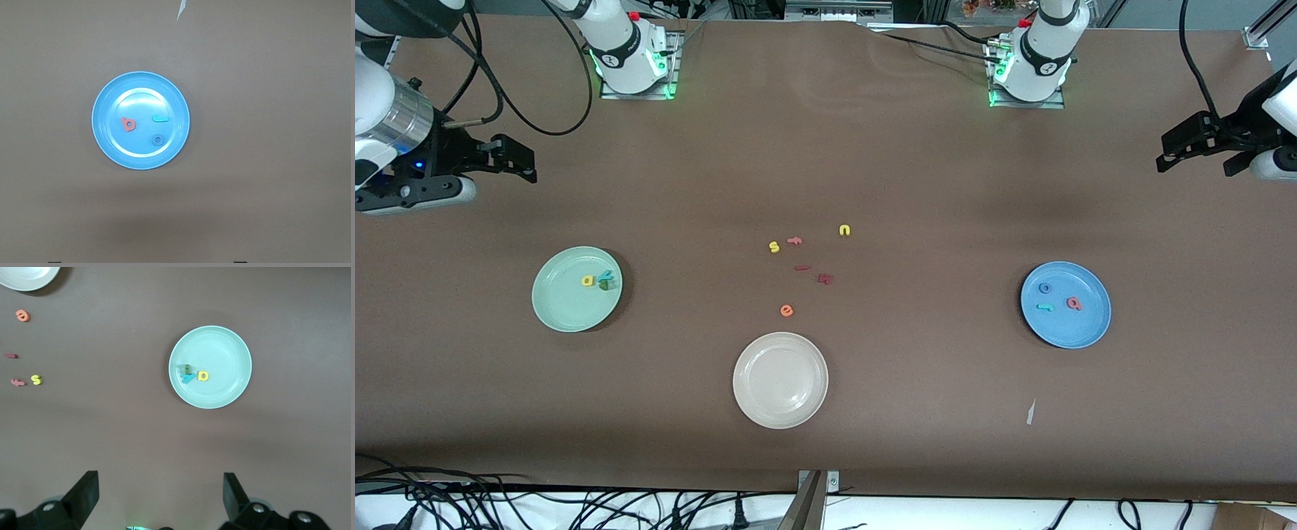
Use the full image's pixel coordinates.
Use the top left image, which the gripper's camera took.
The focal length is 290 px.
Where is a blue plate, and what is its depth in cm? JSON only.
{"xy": [128, 145], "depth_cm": 60.3}
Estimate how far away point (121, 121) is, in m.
0.60
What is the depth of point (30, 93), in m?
0.59
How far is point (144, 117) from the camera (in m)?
0.60
